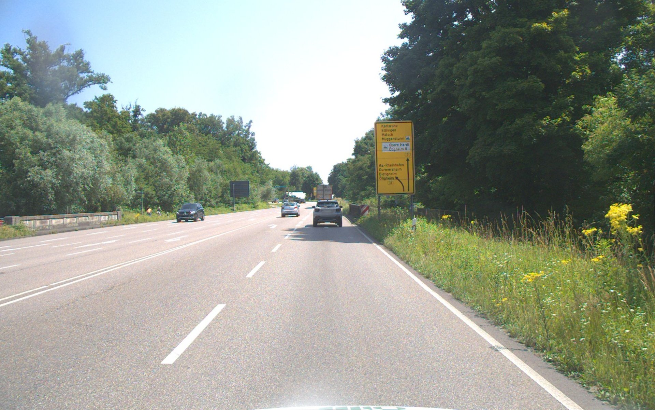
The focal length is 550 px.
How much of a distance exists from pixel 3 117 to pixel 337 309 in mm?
58868

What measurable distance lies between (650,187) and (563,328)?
11.9 metres

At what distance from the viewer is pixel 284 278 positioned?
36.8ft

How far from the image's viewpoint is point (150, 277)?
11306mm

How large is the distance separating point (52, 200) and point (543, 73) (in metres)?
50.1

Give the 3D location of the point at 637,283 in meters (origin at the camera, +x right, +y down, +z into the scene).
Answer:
(3.63, 0.92, 6.56)

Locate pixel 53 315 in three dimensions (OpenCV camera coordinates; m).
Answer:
(-3.81, 1.48, 7.52)

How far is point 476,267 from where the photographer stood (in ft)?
33.5

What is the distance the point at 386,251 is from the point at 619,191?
34.3 feet

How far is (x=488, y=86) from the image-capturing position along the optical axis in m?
22.7

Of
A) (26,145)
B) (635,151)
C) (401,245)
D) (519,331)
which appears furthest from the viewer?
(26,145)

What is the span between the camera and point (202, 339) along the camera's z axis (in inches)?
244

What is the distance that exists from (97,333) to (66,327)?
24.2 inches

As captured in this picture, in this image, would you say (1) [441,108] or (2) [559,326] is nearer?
(2) [559,326]

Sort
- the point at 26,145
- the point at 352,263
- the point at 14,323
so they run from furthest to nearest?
the point at 26,145, the point at 352,263, the point at 14,323

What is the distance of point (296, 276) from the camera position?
456 inches

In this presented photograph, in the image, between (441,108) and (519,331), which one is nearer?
(519,331)

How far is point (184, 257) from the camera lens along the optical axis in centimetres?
1532

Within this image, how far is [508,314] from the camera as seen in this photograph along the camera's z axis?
7.39 metres

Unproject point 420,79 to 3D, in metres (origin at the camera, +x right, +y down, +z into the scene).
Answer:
(4.38, -5.84, 27.63)

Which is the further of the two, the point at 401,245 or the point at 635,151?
the point at 635,151

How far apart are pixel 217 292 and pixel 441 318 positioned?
3.90m

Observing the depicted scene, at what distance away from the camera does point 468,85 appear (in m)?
23.1
